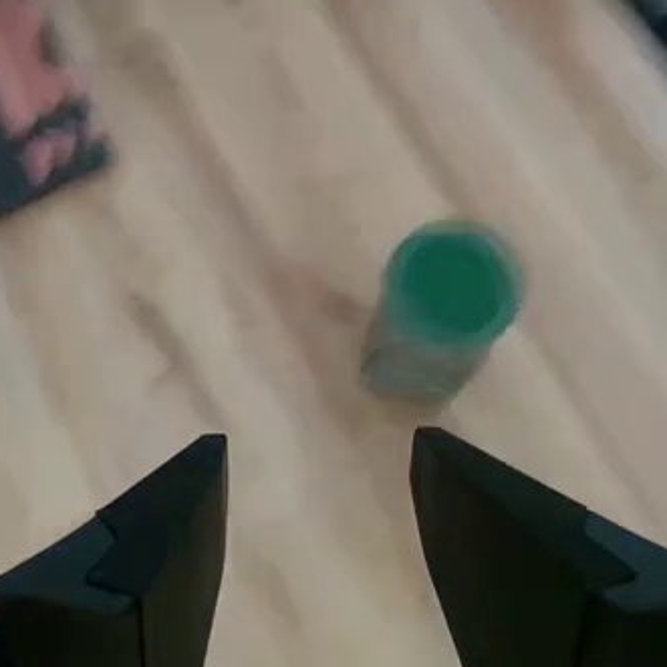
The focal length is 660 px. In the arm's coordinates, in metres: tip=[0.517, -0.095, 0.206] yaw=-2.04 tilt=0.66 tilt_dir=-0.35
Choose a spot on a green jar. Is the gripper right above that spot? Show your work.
Green jar: at (454, 287)
Going straight down, the gripper lands at: (335, 520)
Error right in the picture ≈ 0.042 m
Error up in the picture ≈ 0.068 m
Picture right, in the arm's axes = (cos(yaw), sin(yaw)) = (cos(-2.04), sin(-2.04)) = (-0.452, -0.892)
Picture up, in the arm's axes = (-sin(yaw), cos(yaw)) = (0.892, -0.452)
Move = error right · picture right + error up · picture up = 0.042 · (-0.452, -0.892) + 0.068 · (0.892, -0.452) = (0.042, -0.068) m
Target = tip + move = (0.517, -0.095) + (0.042, -0.068) = (0.559, -0.163) m
Distance to move = √(0.042² + (-0.068)²) = 0.080 m
Lined up (within 0.02 m)? 0.080 ≥ 0.02, so no
